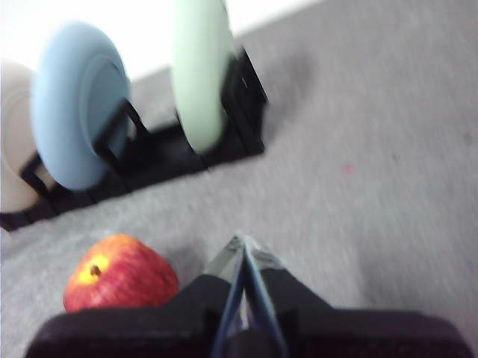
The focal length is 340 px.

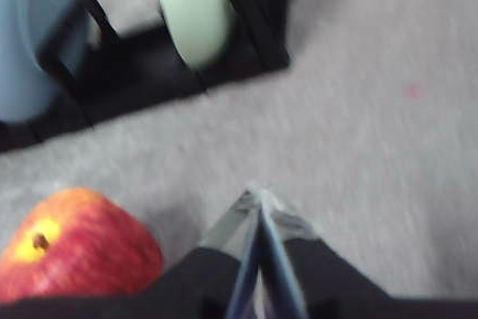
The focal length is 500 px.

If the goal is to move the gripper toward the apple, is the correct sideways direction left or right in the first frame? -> left
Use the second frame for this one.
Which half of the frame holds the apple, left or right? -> left
